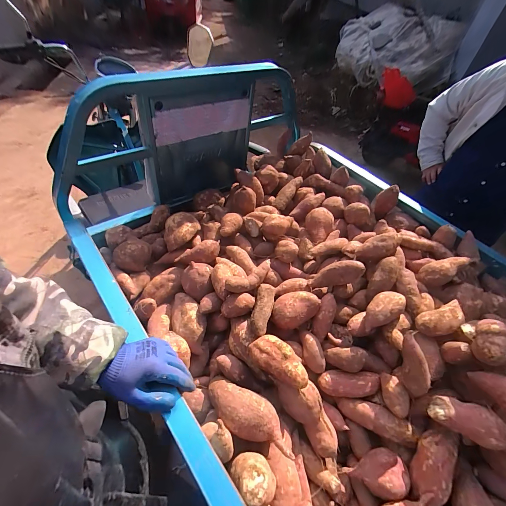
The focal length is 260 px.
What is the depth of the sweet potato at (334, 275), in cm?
65.7
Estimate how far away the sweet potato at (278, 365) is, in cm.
55.7
